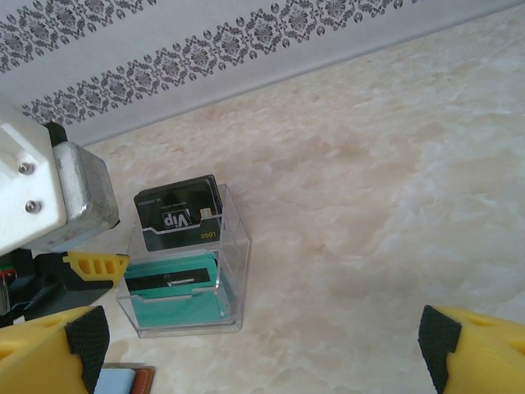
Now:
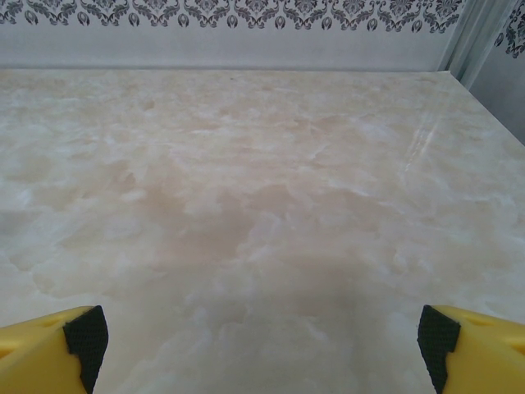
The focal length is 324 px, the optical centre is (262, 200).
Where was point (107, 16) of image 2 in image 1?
[268, 47]
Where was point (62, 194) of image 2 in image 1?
[289, 162]
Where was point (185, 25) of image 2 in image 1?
[322, 33]
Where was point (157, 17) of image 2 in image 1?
[302, 35]
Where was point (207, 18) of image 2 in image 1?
[338, 22]
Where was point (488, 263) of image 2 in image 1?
out of view
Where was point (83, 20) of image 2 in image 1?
[253, 55]
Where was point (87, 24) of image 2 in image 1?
[255, 57]
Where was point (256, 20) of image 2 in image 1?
[377, 9]
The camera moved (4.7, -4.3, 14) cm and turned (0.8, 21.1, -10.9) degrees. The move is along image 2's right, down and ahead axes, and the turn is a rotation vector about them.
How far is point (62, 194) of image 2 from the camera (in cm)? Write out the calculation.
Same point in image 1: (289, 162)
Lens distortion: small
Without the rotation = (289, 162) rotated by (-0.8, -21.1, 10.9) degrees = (175, 160)
Parallax in x = 175 - 62 = 113 px
Pixels from centre = 175 - 262 = -87 px
Depth = (focal length · move right - pixels from centre · move ahead) / parallax = (324 · 4.7 - (-87) · 14) / 113 = (1522.8 - (-1218)) / 113 = 2740.8 / 113 = 24.3 cm
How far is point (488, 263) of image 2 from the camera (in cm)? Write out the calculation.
Same point in image 1: out of view, so can't triangulate
Depth ≈ 21.5 cm
